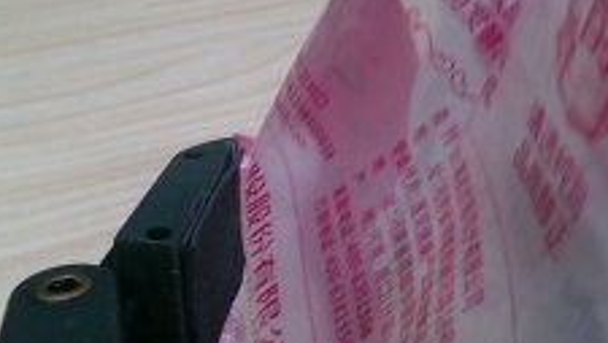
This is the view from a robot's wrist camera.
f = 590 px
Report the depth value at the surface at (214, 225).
8.7cm

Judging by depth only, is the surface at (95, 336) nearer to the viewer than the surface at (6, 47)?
yes

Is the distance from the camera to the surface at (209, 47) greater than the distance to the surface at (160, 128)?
yes

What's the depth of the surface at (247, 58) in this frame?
26.9cm

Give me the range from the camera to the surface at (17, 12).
28.7cm

